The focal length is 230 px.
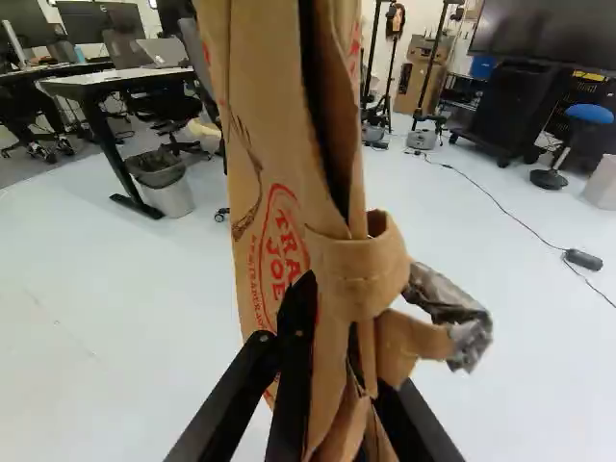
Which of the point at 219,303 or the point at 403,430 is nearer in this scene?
the point at 403,430

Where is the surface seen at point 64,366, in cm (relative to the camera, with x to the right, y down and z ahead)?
(-104.1, 51.8, 91.1)

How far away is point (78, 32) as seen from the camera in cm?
182.0

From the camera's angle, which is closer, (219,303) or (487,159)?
(219,303)

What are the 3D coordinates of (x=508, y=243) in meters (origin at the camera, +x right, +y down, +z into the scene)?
(1.308, 0.018, 1.539)

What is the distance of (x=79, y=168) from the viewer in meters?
2.345

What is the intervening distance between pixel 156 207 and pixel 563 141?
377.9 centimetres

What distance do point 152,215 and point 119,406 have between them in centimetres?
126.7

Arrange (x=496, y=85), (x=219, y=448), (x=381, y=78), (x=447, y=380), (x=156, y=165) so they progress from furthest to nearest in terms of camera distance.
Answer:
(x=381, y=78) > (x=496, y=85) > (x=156, y=165) > (x=447, y=380) > (x=219, y=448)

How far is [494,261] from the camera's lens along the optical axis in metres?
1.414

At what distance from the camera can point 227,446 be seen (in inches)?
3.50

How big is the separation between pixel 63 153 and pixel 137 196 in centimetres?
218.2

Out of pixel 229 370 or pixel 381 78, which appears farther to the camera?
pixel 381 78

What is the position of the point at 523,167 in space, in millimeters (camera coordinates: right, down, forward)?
(2297, -816, 2494)

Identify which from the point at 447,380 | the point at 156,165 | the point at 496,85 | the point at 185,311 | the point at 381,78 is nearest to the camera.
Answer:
the point at 447,380

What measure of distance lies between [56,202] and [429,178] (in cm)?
333.0

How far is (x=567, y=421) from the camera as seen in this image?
31.03 inches

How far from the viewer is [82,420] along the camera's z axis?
77.7 centimetres

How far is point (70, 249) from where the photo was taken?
1.433 metres

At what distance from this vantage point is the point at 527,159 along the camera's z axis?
257.1 centimetres

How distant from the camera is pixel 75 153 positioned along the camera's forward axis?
8.706 feet

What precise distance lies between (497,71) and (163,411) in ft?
12.344

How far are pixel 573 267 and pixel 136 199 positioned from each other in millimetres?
2932
